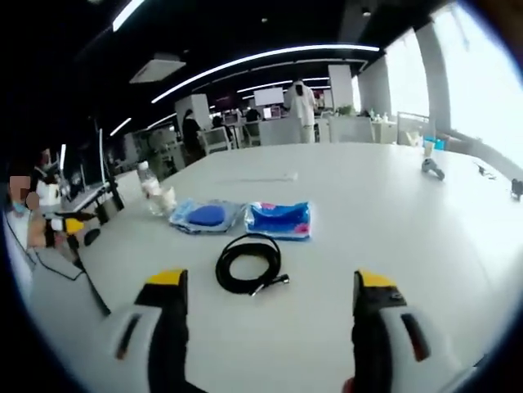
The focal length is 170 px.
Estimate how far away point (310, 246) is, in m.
0.28
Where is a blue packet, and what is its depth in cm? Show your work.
Location: (283, 223)
Endpoints: (244, 221), (310, 221)
Size in pixels = 310 - 244 = 66 px
Real size ~ 13.0 cm
Distance = focal length * real size / size in pixels = 170 * 13.0 / 66 = 33.5 cm
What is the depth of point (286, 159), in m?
0.78
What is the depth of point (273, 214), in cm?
36.2
